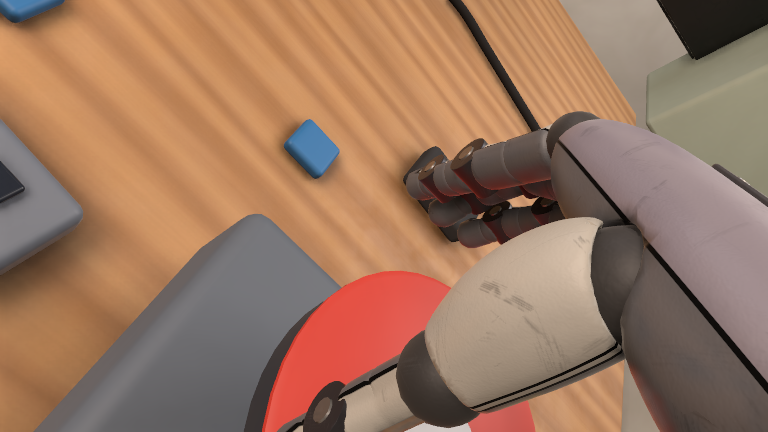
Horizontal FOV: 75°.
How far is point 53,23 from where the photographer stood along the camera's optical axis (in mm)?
364

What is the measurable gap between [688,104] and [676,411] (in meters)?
1.440

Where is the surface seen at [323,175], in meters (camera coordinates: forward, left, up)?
(0.491, 0.059, 0.040)

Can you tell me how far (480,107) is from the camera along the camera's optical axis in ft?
2.477

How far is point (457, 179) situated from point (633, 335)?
0.092 meters

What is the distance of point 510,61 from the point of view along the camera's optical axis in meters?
0.889

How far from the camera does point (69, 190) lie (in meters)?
0.333

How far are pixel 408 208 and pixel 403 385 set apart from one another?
46.8cm

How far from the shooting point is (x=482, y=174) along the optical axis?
0.143 meters

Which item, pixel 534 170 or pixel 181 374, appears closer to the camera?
pixel 534 170

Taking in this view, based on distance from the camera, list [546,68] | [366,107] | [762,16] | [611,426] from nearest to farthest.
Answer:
[366,107]
[611,426]
[546,68]
[762,16]

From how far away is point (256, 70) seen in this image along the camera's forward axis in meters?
0.480

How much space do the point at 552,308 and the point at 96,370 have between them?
24.0 cm

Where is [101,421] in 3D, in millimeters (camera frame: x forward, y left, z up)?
(199, 112, -81)

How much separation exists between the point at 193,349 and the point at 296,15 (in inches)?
16.57

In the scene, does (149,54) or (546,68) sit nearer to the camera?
(149,54)

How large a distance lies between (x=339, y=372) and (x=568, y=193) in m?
0.122

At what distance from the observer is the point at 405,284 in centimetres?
22.7

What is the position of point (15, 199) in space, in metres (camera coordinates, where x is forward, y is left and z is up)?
(0.284, 0.208, 0.009)

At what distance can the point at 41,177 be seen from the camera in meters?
0.297

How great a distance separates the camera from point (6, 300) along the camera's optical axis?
0.951 ft

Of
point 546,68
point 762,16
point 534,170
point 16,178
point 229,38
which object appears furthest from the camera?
point 762,16
